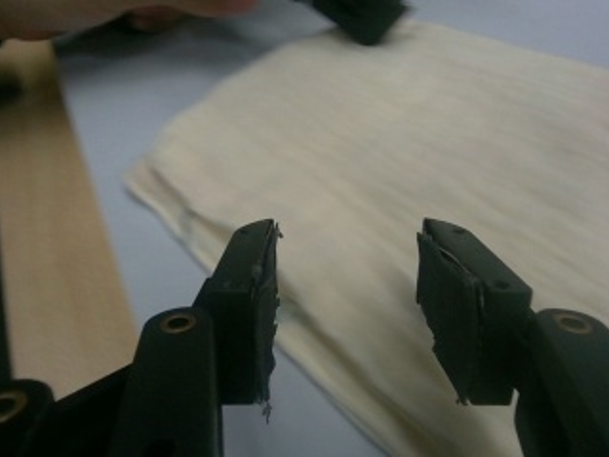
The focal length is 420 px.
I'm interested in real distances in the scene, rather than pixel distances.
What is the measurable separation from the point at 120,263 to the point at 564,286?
14.6 centimetres

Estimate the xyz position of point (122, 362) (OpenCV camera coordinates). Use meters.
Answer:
(-0.063, 0.047, 0.145)

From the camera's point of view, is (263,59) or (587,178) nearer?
(587,178)

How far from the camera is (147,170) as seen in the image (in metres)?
0.173

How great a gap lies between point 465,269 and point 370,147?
9.2 centimetres

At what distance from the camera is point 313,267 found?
0.449ft

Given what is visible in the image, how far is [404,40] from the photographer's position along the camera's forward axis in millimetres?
193

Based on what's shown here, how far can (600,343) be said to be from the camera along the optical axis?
0.060 metres

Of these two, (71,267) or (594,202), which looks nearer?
(594,202)

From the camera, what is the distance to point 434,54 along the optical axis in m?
0.185

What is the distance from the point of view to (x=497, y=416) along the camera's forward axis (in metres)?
0.097

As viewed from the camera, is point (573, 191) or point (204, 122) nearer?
point (573, 191)

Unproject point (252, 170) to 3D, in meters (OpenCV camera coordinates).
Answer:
(-0.020, -0.023, 0.164)

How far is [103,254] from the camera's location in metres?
0.171

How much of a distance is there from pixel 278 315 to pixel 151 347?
7.0 centimetres

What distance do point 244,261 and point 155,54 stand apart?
7.10 inches

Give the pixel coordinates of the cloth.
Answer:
(482, 143)

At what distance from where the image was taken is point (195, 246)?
0.488ft
